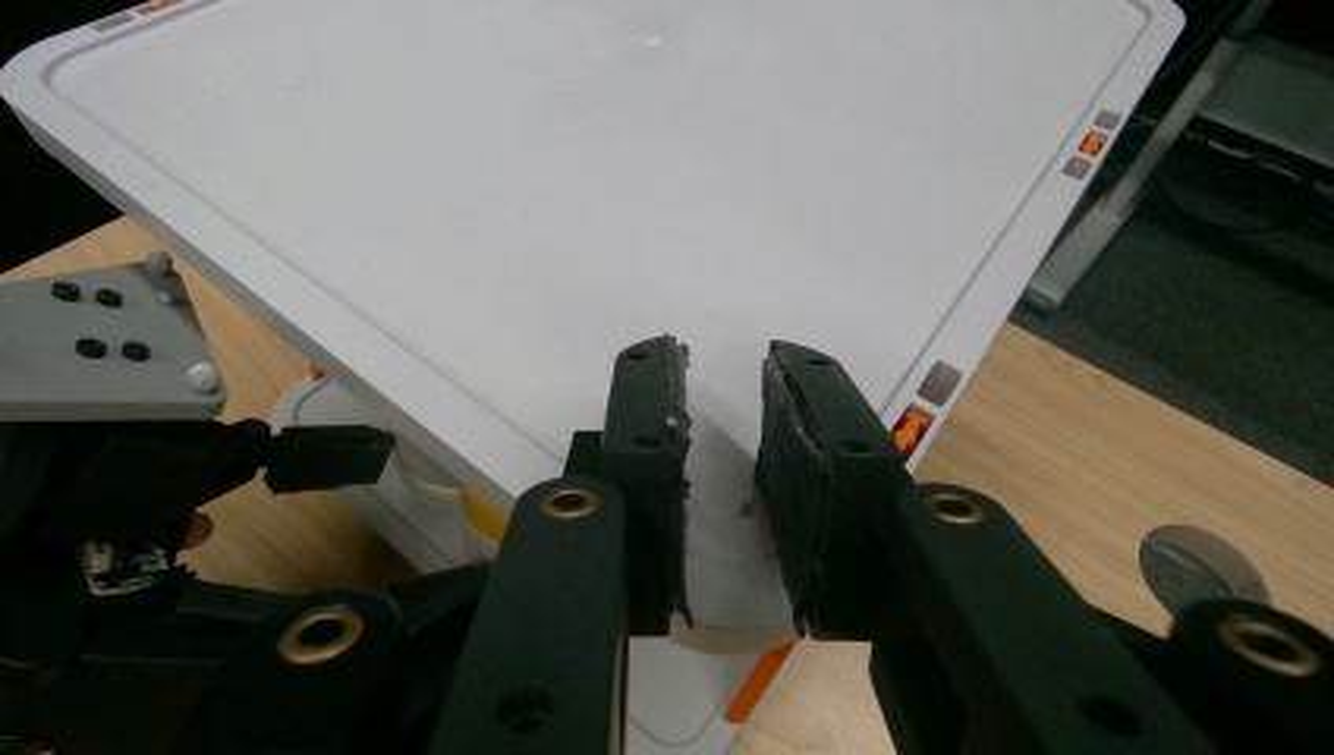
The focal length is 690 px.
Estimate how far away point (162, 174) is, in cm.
14.7
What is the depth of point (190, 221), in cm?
13.8
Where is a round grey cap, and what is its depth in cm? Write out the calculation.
Position in the image: (1190, 561)
Opposite edges: (1145, 578), (1247, 558)
Span in pixels = √((1247 - 1145)² + (578 - 558)²) = 104 px
Physical span ≈ 4.6 cm
Distance = focal length · physical span / span in pixels = 690 · 4.6 / 104 = 30.5 cm
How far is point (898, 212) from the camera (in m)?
0.15
